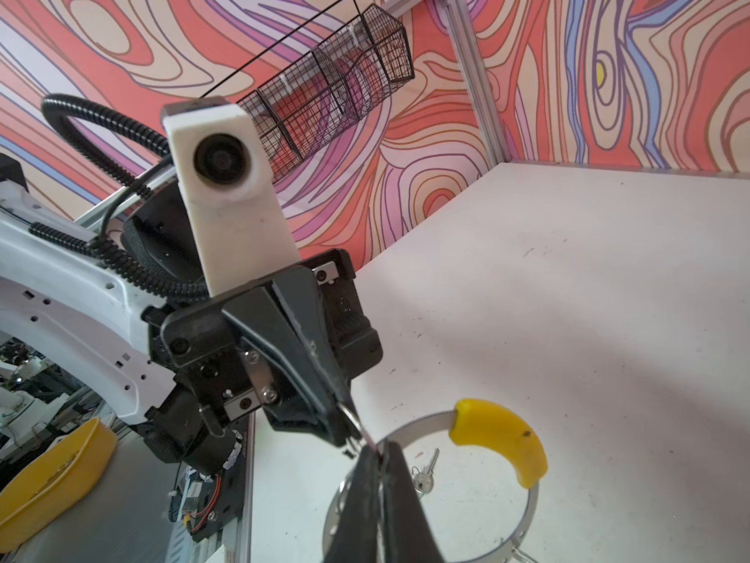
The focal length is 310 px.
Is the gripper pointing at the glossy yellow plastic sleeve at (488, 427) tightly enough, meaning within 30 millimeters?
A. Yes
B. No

B

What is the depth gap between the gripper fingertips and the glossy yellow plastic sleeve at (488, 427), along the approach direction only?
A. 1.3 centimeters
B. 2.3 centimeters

B

